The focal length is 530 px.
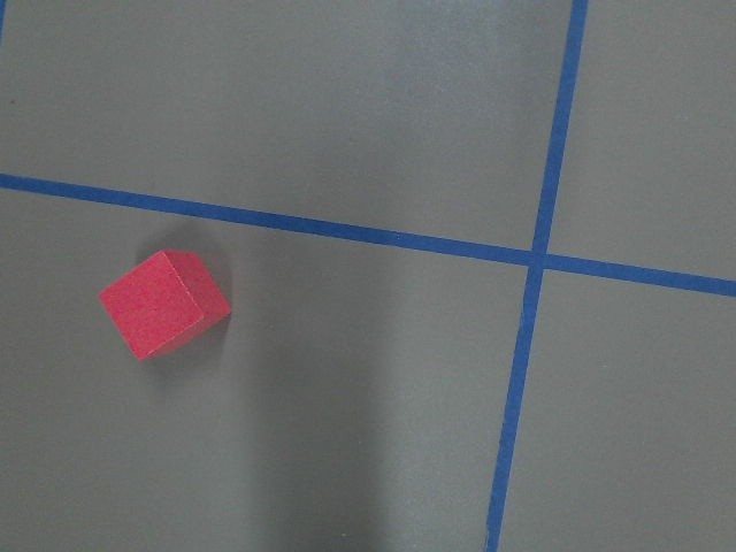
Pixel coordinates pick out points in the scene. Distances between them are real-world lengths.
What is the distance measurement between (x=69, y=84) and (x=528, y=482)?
1.394ft

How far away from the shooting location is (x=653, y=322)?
1.149 feet

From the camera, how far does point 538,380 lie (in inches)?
14.06

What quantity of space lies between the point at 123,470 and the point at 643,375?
0.368 meters

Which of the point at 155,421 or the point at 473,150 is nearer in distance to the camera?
the point at 473,150

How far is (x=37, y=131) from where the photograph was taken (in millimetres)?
381

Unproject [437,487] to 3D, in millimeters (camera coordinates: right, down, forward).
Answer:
(48, 146, 365)

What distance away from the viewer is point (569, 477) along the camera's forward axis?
14.07 inches

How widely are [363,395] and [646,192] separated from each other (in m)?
0.232

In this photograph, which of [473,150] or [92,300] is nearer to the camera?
[473,150]

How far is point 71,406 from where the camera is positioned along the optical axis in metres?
0.385

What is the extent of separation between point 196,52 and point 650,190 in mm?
322

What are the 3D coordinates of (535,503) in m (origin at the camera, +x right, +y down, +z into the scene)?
(0.113, 0.156, 0.360)

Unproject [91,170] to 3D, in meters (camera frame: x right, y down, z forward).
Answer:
(-0.198, -0.074, 0.378)

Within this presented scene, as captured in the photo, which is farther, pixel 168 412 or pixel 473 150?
pixel 168 412

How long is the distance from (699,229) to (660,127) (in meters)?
0.072

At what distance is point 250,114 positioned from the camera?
1.206ft

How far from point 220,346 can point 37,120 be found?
0.690 feet

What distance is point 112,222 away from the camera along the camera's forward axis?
37.8 centimetres

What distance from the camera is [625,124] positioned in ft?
1.140

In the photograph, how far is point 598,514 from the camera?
0.357 metres
